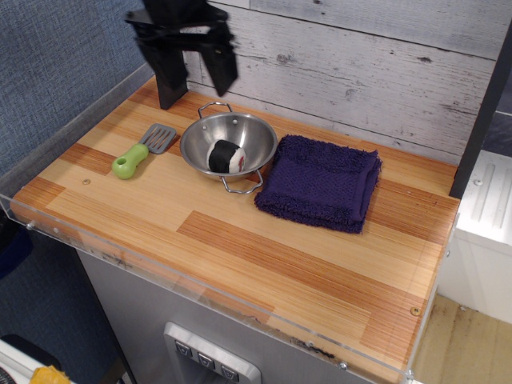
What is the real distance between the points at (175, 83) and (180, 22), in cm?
7.6
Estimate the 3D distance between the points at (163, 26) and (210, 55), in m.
0.043
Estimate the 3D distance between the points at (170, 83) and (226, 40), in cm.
8.4
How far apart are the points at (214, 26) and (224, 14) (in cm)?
1.8
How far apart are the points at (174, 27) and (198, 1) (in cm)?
3.1
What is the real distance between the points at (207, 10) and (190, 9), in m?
0.015
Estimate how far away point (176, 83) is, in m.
0.440
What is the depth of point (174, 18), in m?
0.367
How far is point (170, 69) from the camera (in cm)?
43.0
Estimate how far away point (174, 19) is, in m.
0.368
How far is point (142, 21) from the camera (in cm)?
39.4
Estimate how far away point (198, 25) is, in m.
0.364
